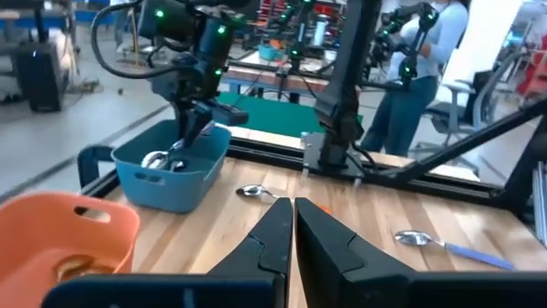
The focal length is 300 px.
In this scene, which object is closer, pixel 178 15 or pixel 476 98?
pixel 178 15

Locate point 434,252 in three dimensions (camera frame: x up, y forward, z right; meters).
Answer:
(-0.150, 0.457, 0.244)

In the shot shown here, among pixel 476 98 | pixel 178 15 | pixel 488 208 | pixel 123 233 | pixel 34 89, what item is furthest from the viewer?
pixel 34 89

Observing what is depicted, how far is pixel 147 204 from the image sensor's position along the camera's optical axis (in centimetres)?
45.2

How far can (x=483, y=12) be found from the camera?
324.5 cm

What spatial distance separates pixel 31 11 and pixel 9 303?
396.2cm

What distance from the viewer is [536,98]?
20.93 inches

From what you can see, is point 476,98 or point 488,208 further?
point 476,98

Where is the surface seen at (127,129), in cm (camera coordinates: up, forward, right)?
(22.3, 274.4, -134.8)

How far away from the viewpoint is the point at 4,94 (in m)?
2.916

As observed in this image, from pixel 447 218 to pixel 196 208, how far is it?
17.54 inches

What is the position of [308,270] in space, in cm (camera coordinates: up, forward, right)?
(-3.2, 8.2, 1.0)

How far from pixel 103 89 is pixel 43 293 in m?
3.958

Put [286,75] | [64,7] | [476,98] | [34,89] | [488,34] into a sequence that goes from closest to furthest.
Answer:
[286,75], [476,98], [34,89], [488,34], [64,7]

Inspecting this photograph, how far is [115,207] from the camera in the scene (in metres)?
0.330

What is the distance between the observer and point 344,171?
622mm

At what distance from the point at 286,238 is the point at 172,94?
401mm

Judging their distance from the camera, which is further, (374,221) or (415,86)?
(415,86)

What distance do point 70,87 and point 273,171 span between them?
3830 mm

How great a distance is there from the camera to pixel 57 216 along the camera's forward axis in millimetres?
337

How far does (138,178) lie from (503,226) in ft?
2.075

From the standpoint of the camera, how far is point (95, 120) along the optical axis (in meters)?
2.827

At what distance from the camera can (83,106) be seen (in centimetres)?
309.5
